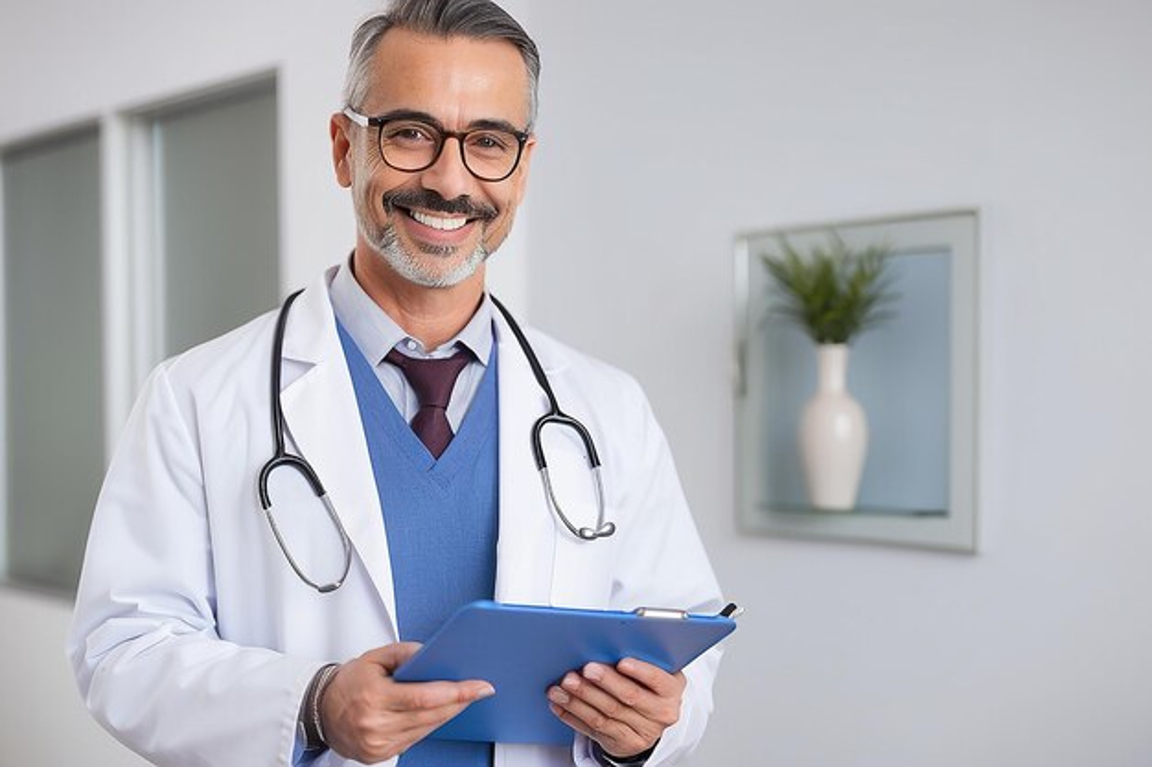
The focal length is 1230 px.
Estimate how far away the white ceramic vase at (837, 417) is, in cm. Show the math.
Edges: (832, 343), (832, 511)
True size ≈ 31.4 cm
Size in the image = 511 - 343 = 168 px
Distance = focal length × true size / size in the image = 1230 × 31.4 / 168 = 229.9 cm
